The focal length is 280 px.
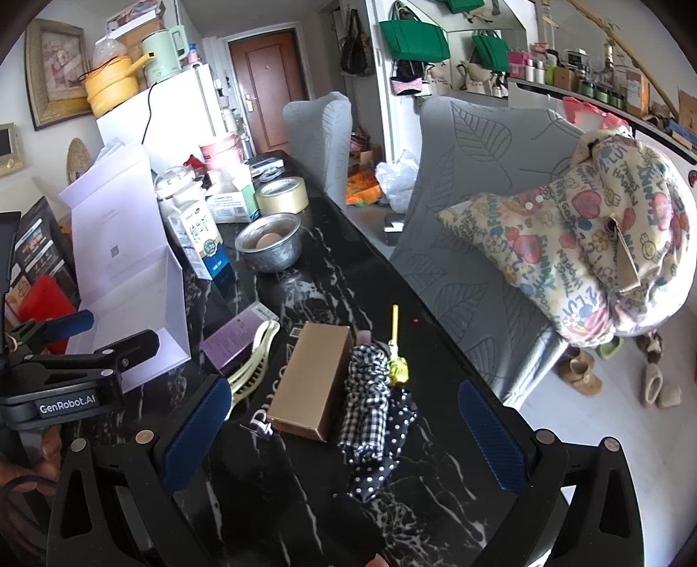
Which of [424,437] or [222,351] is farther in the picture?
[222,351]

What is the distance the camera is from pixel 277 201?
492mm

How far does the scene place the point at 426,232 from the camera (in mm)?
503

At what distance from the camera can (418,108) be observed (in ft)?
5.513

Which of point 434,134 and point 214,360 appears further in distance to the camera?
point 434,134

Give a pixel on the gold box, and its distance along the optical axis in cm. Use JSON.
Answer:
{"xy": [310, 384], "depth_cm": 20.9}

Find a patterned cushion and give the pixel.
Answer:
[597, 240]

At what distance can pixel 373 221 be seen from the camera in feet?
6.107

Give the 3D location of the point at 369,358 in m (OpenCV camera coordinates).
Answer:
(0.017, 0.059, 0.212)

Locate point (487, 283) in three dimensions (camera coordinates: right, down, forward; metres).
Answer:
(0.212, -0.002, 0.384)

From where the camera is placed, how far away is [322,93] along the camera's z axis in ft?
9.285

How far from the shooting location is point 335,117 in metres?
0.519

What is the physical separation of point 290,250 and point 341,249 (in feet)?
0.265

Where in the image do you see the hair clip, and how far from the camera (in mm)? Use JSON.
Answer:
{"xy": [252, 366], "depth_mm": 249}

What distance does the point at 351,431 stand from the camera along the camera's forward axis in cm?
17.6

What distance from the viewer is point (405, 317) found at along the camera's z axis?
29.8cm

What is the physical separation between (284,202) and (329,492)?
466 mm

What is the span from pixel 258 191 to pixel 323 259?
0.798 feet

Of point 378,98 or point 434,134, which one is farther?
point 378,98
